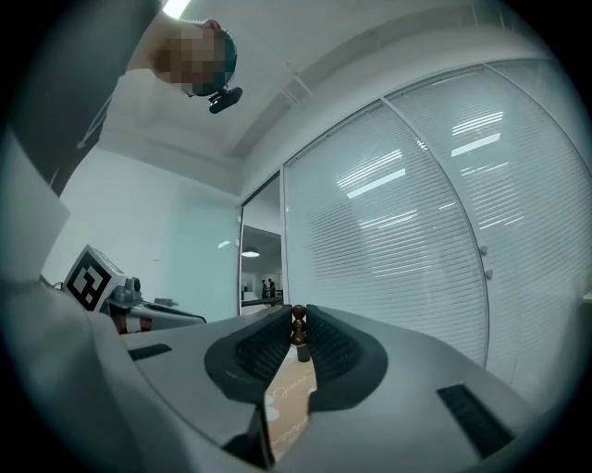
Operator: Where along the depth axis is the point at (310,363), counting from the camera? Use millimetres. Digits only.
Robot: 574
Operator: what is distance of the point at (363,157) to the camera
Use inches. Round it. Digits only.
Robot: 32
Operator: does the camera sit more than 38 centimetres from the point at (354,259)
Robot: Yes
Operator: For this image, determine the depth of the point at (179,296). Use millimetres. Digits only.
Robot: 1140
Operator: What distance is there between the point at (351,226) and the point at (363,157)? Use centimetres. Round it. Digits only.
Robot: 49
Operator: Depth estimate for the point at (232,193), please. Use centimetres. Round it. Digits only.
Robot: 207
